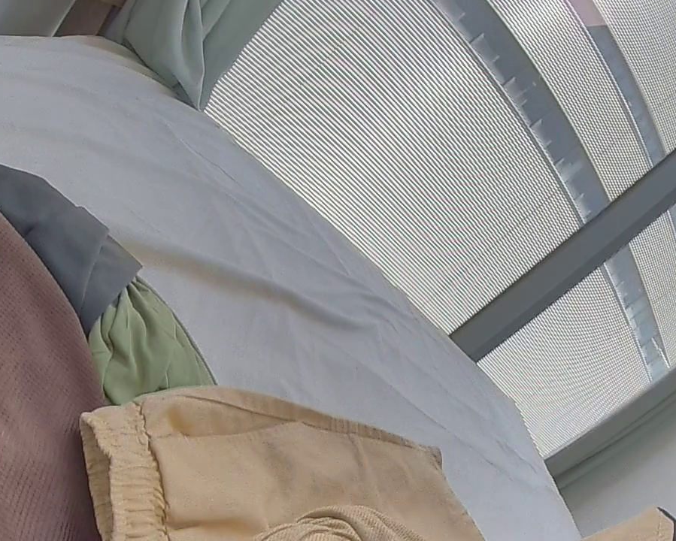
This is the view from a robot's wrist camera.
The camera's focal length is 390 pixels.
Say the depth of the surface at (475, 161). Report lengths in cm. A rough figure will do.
127

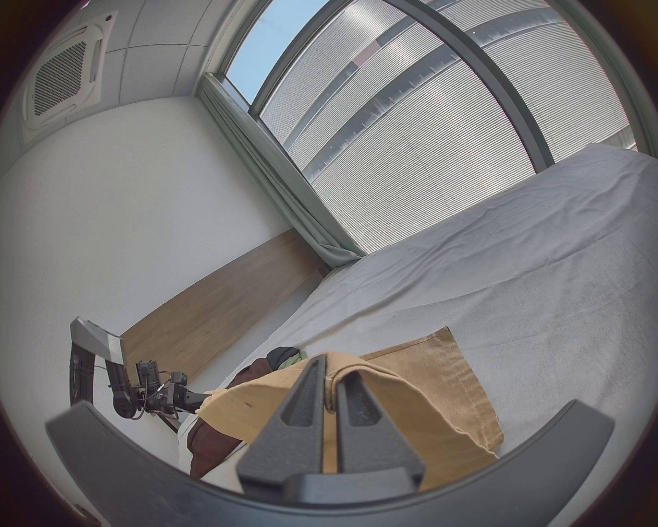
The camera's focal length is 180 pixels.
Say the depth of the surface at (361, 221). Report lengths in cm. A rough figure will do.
122

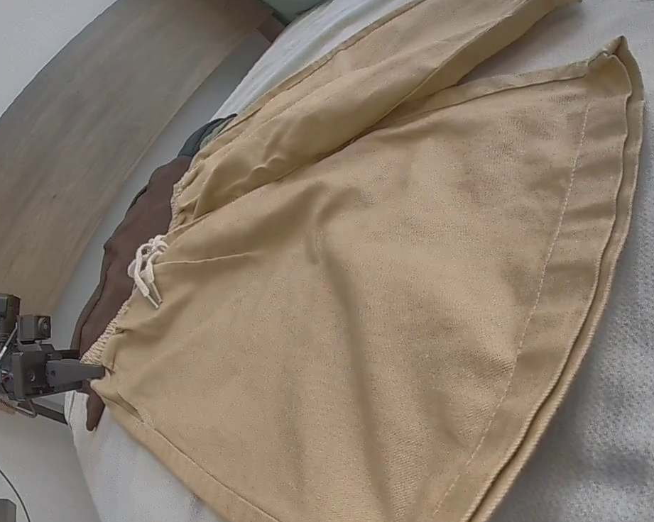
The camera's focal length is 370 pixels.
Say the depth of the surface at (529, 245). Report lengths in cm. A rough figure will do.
12

